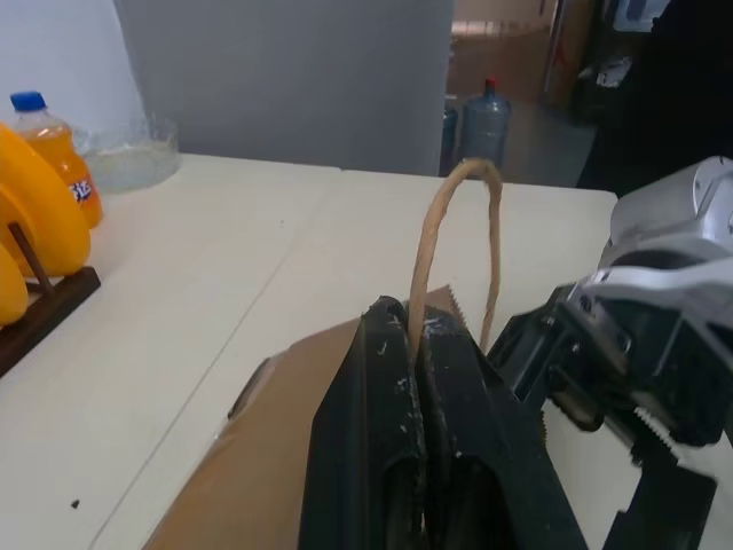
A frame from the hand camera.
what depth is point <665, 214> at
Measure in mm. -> 189 millimeters
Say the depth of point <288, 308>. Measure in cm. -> 41.4 centimeters
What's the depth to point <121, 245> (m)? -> 0.493 meters
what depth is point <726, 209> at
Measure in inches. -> 7.0 inches
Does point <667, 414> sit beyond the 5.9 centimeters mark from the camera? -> yes
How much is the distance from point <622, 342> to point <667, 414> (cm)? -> 2.6 centimeters
